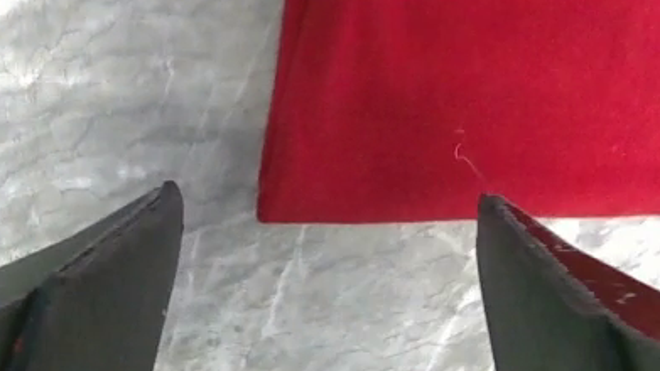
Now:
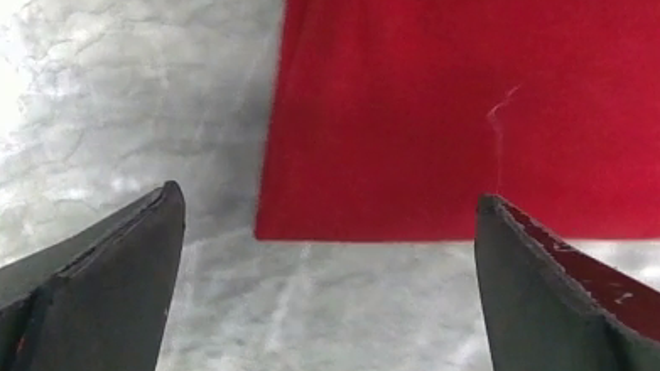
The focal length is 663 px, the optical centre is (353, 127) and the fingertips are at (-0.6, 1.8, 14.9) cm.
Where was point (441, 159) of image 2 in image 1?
[427, 142]
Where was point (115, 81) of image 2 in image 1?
[124, 70]
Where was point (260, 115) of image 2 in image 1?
[262, 102]
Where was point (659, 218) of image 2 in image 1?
[614, 197]
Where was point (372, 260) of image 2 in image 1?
[362, 243]
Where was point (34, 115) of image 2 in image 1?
[44, 103]
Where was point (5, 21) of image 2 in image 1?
[19, 9]
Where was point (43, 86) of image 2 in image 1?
[53, 74]
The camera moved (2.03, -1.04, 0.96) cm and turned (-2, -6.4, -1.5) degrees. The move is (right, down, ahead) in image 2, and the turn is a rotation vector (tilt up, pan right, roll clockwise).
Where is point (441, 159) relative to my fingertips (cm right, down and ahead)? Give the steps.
In image 1: (427, 142)
Lens distortion: small
Corrected for the turn = (427, 142) rotated by (2, 6.4, 1.5) degrees = (503, 122)
Parallax in x = 503 - 441 = 62 px
Pixels from centre = 503 - 353 = 150 px
Depth = (focal length * move right - pixels from centre * move ahead) / parallax = (663 * 2.03 - 150 * 0.96) / 62 = (1345.89 - 144) / 62 = 1201.89 / 62 = 19.4 cm
Right of the camera = (x - centre x) * depth / focal length = (441 - 353) * 19.4 / 663 = 2.6 cm
Down from the camera = (y - centre y) * depth / focal length = (159 - 127) * 19.4 / 663 = 0.9 cm
From the fingertips = (right, down, depth) - fingertips = (2.6, 0.9, 19.4) - (-0.6, 1.8, 14.9) = (3.2, -0.9, 4.5) cm
Is that point where the fingertips would close? no
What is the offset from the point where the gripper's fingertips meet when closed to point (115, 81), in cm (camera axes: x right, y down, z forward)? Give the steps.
In image 1: (124, 70)
Lens distortion: small
Corrected for the turn = (124, 70) rotated by (2, 6.4, 1.5) degrees = (205, 44)
Parallax in x = 205 - 115 = 90 px
Pixels from centre = 205 - 353 = -148 px
Depth = (focal length * move right - pixels from centre * move ahead) / parallax = (663 * 2.03 - (-148) * 0.96) / 90 = (1345.89 - (-142.08)) / 90 = 1487.97 / 90 = 16.5 cm
Right of the camera = (x - centre x) * depth / focal length = (115 - 353) * 16.5 / 663 = -5.9 cm
Down from the camera = (y - centre y) * depth / focal length = (81 - 127) * 16.5 / 663 = -1.1 cm
From the fingertips = (right, down, depth) - fingertips = (-5.9, -1.1, 16.5) - (-0.6, 1.8, 14.9) = (-5.3, -2.9, 1.6) cm
Is that point where the fingertips would close? no
